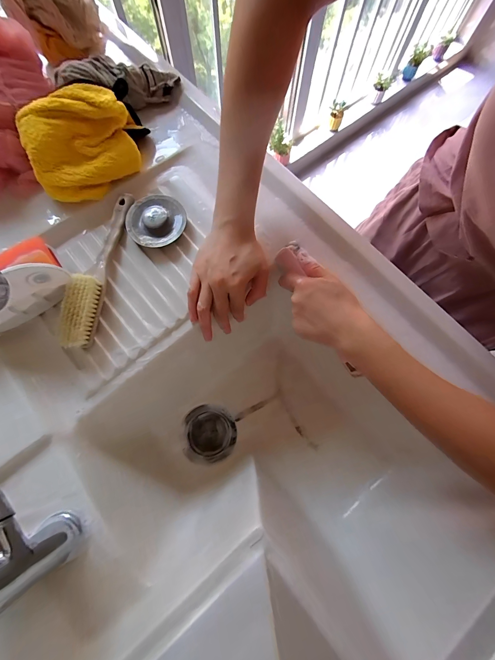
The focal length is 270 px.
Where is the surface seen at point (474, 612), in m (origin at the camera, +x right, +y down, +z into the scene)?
(0.239, 0.297, 0.283)

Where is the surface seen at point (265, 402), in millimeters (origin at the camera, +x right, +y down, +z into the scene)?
(36, 146, 539)

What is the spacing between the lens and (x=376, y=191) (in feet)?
7.018

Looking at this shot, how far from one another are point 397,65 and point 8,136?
2.095 metres

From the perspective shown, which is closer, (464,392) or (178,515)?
(464,392)

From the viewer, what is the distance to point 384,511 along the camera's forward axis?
1.401ft

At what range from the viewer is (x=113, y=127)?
0.372 meters

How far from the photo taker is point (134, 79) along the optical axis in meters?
0.415

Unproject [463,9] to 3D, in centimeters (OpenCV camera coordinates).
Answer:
(121.2, -179.8, 150.8)

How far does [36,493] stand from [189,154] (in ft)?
1.645

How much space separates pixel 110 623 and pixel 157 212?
47.0 centimetres

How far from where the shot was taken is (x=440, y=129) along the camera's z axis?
75.65 inches

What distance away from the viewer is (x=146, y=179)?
415mm

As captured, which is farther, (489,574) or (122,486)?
(122,486)

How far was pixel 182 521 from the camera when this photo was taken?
38.4 centimetres

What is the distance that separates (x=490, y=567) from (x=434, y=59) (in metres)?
2.516

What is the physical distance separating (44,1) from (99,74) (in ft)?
0.456

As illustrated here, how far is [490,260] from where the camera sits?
36.2 centimetres

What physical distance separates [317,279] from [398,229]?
0.851 ft

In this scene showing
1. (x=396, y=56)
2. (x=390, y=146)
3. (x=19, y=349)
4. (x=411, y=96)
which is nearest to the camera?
(x=19, y=349)

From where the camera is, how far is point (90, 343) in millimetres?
351

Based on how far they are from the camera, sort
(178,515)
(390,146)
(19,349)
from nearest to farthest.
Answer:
1. (19,349)
2. (178,515)
3. (390,146)

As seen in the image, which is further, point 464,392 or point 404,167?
point 404,167
